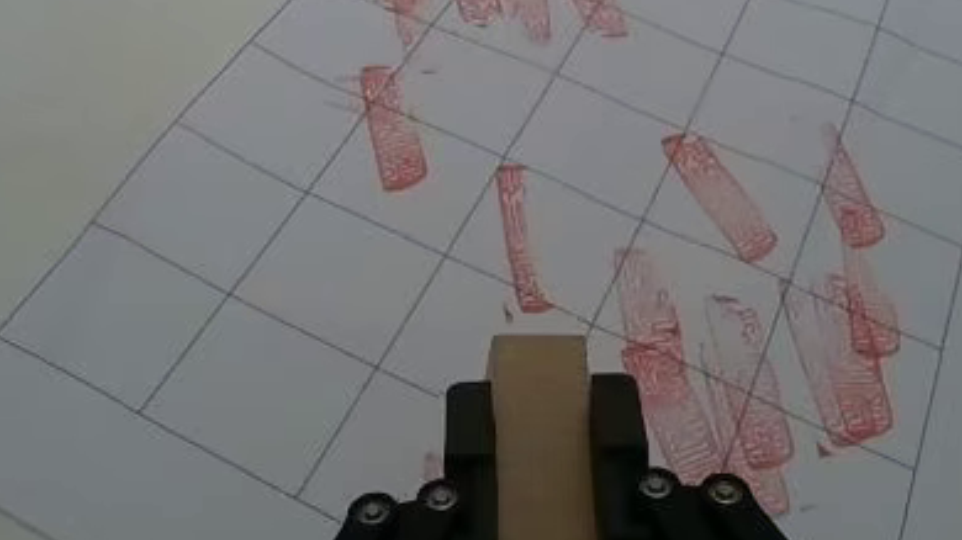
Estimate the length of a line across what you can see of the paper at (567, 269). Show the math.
Physical size ≈ 20.4 cm
Opposite edges: (168, 129), (929, 396)
Apparent size = √((929 − 168)² + (396 − 129)²) = 806 px
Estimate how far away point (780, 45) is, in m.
0.289
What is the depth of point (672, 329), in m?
0.236
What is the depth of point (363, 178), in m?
0.255
